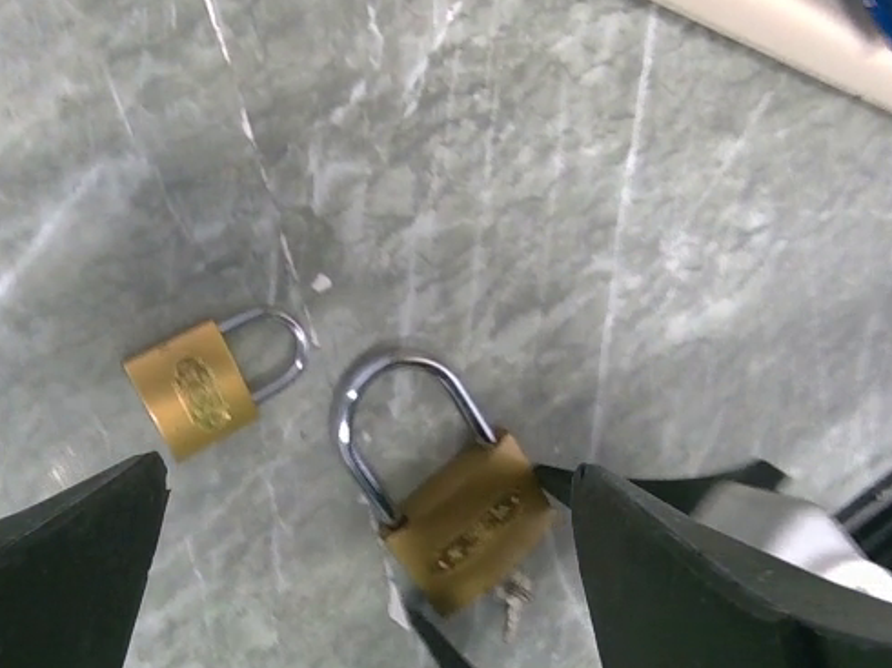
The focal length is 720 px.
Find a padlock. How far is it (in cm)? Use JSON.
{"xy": [479, 514], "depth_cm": 28.7}
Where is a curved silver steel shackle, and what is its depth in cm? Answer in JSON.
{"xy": [374, 363], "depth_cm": 26.6}
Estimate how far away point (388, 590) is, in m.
0.293
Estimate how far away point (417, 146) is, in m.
0.256
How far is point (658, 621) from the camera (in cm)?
10.0
